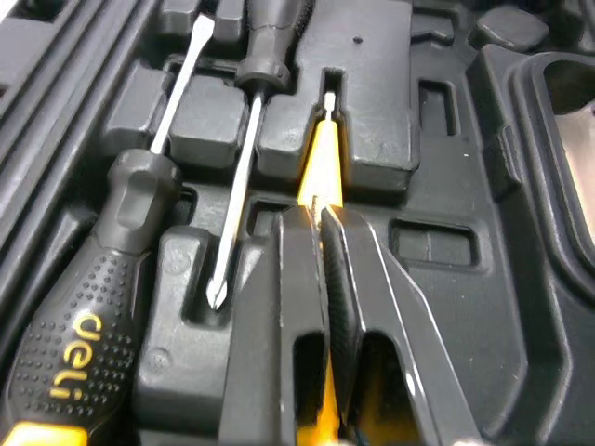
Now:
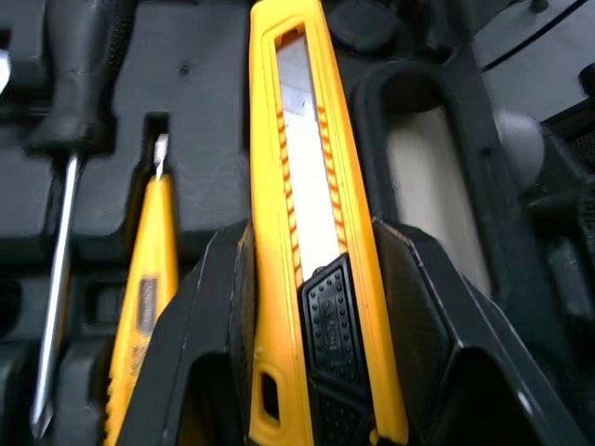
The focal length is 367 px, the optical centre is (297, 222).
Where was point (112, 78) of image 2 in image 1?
[293, 41]
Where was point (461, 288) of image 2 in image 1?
on the gripper
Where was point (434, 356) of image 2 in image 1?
on the gripper
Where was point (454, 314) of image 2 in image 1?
on the gripper
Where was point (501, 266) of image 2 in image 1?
out of view
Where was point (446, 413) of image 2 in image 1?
on the gripper
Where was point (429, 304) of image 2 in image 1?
on the gripper
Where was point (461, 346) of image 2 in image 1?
on the gripper
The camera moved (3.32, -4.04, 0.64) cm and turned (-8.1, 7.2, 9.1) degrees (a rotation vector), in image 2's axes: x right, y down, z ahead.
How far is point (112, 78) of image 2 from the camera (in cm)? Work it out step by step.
Same point in image 1: (293, 41)
Lens distortion: small
With the camera's turn undone = (293, 41) rotated by (8.1, -7.2, -9.1) degrees = (208, -25)
Shift in y = -25 - 78 = -103 px
Pixels from centre = -25 - 222 = -247 px
Depth = (focal length * move down - pixels from centre * move ahead) / shift = (367 * (-4.04) - (-247) * 0.64) / (-103) = (-1482.68 - (-158.08)) / (-103) = -1324.6 / (-103) = 12.9 cm
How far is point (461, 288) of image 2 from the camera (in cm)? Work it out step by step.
Same point in image 1: it moves with the camera, so can't triangulate
Estimated depth: about 6.6 cm
